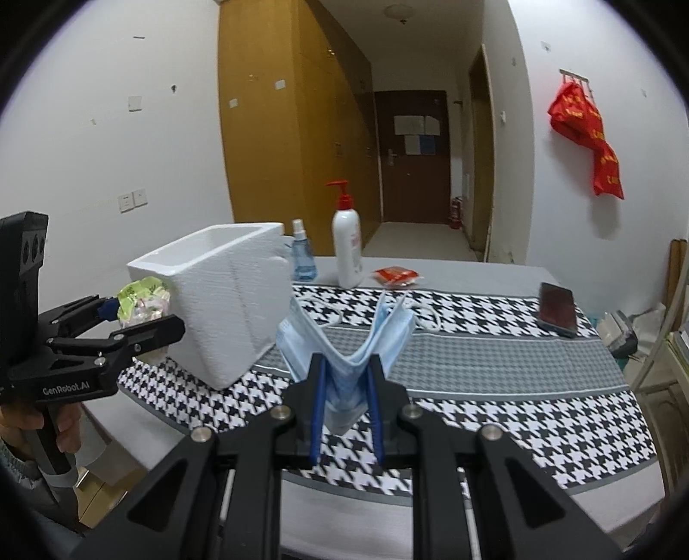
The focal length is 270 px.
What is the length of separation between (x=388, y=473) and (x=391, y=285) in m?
0.350

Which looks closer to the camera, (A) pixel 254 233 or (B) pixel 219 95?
(A) pixel 254 233

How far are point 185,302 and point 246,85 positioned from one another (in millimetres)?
1712

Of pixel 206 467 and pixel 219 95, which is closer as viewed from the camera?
pixel 206 467

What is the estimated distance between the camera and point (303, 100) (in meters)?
1.280

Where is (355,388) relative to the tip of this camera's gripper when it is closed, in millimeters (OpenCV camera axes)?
(4, 6, -15)

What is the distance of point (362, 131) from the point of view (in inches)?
101.66

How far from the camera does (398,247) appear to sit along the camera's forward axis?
2.900 meters

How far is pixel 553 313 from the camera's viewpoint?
0.340 m

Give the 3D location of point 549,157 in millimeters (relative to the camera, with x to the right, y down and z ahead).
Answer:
(1006, -672, 874)

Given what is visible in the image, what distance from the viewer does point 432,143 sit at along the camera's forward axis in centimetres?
317.4

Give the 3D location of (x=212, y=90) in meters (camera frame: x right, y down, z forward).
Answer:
(-0.882, -1.357, 1.202)

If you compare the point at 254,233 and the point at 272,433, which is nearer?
the point at 272,433

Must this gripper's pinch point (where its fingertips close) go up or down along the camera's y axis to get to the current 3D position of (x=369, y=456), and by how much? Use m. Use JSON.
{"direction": "down", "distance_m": 0.113}

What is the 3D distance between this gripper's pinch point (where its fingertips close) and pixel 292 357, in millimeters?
45

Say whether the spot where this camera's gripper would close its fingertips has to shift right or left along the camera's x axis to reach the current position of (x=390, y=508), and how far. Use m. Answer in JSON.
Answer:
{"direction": "right", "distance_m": 0.036}

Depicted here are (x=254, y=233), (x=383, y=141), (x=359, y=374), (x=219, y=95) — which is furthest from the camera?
(x=383, y=141)

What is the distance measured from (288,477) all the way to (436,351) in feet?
0.774

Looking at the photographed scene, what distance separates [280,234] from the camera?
343 mm

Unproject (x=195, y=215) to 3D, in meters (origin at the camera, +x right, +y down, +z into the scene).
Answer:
(-0.900, -0.469, 1.360)

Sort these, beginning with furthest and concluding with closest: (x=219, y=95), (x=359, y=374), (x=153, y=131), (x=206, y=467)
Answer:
(x=219, y=95) > (x=153, y=131) > (x=359, y=374) > (x=206, y=467)

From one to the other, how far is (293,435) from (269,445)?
0.010 m

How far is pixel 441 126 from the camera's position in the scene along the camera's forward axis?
9.867 ft

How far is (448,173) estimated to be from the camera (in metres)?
3.313

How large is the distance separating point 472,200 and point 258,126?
2.328m

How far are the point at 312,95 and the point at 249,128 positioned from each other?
1.544 ft

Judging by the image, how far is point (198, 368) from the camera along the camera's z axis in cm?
28.0
